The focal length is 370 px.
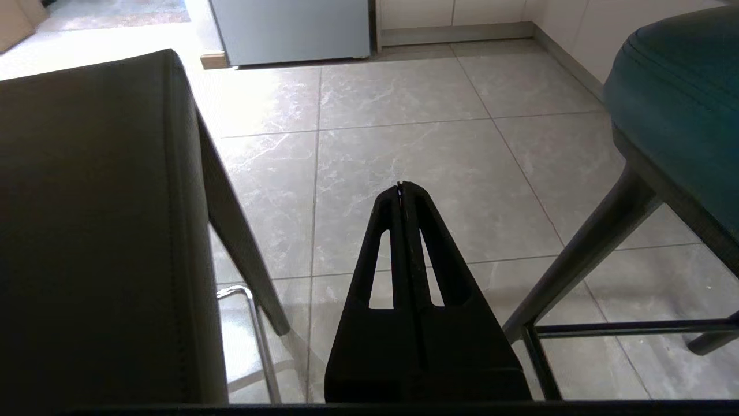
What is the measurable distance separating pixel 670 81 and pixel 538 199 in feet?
2.699

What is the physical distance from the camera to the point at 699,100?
0.737 feet

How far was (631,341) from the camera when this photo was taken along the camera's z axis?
0.726 metres

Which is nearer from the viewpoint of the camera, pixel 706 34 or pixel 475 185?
pixel 706 34

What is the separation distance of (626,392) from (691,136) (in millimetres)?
633

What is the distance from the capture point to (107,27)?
2095mm

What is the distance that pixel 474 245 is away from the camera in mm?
912

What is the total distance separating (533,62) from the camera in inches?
62.01

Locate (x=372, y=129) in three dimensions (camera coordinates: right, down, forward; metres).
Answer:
(0.005, -0.273, 1.282)

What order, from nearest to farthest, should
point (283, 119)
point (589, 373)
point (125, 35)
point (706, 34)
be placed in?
point (706, 34), point (589, 373), point (283, 119), point (125, 35)

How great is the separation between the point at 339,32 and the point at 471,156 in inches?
32.19

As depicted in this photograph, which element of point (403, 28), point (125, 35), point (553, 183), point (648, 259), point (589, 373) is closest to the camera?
point (589, 373)

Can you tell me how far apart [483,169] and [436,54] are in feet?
2.530

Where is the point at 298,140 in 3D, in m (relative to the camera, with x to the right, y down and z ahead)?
(-0.244, -0.227, 1.246)

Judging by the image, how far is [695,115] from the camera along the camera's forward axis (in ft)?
0.729

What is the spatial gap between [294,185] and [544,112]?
2.993 feet

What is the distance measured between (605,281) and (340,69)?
1249 mm

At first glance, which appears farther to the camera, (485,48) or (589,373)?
(485,48)

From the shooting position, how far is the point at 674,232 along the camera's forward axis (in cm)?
92.7

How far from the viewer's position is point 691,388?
0.662 meters

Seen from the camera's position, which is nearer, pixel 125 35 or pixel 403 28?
pixel 403 28

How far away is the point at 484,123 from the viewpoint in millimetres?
1286

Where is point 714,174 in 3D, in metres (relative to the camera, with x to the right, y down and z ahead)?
(0.193, -0.019, 0.208)
